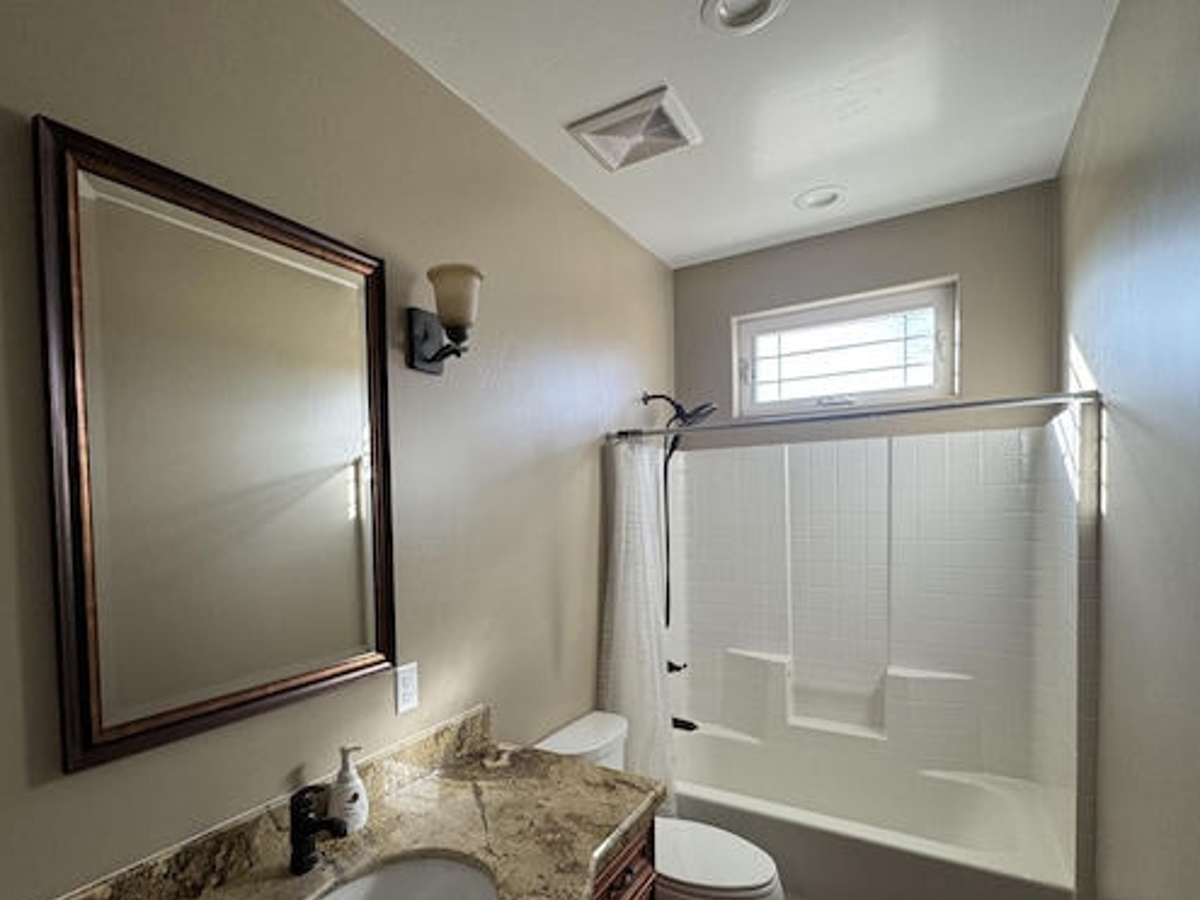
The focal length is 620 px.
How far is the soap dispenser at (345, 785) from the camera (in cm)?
121.2
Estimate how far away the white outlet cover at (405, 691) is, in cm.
147.0
